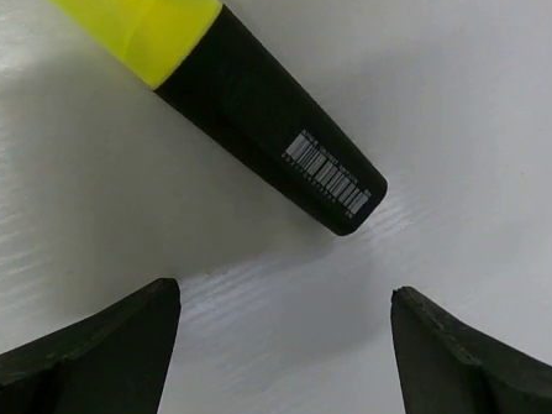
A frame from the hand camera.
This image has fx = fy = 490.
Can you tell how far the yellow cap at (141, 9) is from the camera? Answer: 11.4 centimetres
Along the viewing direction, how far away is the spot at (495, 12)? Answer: 15.4 centimetres
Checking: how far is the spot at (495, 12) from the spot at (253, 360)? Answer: 14.1 centimetres
